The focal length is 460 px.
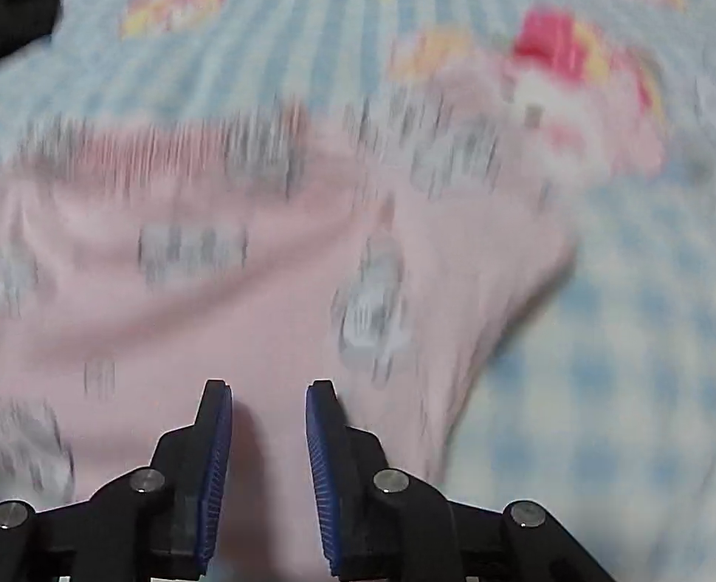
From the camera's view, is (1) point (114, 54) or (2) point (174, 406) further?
(1) point (114, 54)

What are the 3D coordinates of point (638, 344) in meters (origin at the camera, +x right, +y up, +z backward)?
(0.098, -0.018, -0.134)

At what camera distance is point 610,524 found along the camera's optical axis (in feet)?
0.36

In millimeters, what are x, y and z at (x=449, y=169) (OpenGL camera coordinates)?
(37, 46, -171)

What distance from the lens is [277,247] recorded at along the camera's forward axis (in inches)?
6.22

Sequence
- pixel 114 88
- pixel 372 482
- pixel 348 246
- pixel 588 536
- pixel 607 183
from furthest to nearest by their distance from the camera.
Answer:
pixel 114 88 → pixel 607 183 → pixel 348 246 → pixel 588 536 → pixel 372 482

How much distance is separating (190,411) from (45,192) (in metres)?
0.13

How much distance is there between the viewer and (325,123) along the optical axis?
7.24 inches

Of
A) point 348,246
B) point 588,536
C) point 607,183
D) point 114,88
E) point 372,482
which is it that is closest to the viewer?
point 372,482

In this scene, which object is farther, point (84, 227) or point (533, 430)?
point (84, 227)

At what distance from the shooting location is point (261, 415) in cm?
12.9

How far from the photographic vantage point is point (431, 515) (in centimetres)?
7.3

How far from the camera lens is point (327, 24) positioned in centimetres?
28.7

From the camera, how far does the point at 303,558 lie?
0.360ft

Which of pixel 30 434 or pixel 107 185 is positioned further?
pixel 107 185

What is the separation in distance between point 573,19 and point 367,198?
277 millimetres

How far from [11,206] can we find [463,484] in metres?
0.22

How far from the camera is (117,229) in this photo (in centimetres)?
16.4

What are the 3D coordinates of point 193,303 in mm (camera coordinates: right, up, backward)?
(-56, -4, -147)

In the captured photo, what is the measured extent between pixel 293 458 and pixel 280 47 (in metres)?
0.25

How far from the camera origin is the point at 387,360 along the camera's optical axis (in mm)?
137

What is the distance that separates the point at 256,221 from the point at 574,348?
12.2cm

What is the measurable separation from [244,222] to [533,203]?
10.9cm
